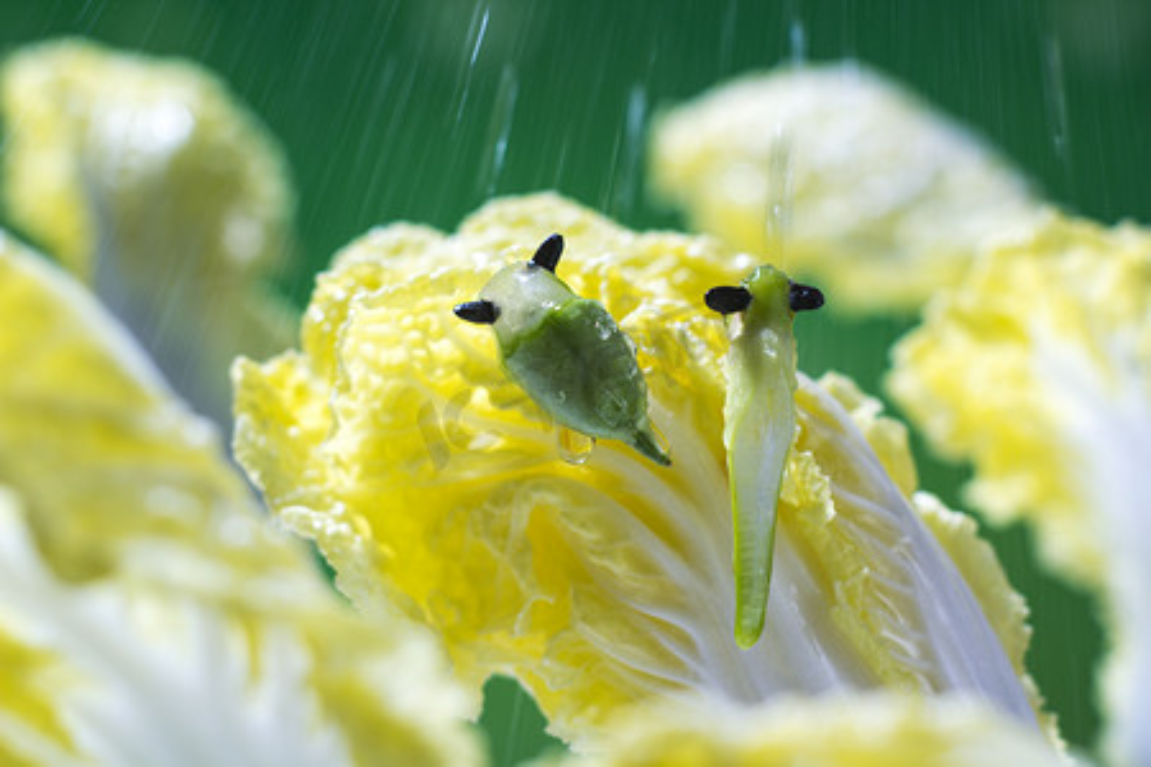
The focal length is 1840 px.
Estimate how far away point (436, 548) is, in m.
0.133
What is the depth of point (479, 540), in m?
0.132
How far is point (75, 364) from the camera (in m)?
0.099
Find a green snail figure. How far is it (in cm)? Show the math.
Location: (758, 425)
Edge pixels: (748, 645), (766, 267)
Size in the image = √((766 − 748)² + (645 − 267)²) = 378 px
Physical size ≈ 2.6 cm
Depth = focal length × physical size / size in the image = 1840 × 2.6 / 378 = 12.7 cm
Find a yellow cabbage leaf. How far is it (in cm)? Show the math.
Location: (602, 517)
Edge pixels: (241, 364), (1016, 663)
Size in the image = √((1016 − 241)² + (663 − 364)²) = 831 px
Physical size ≈ 6.1 cm
Depth = focal length × physical size / size in the image = 1840 × 6.1 / 831 = 13.5 cm
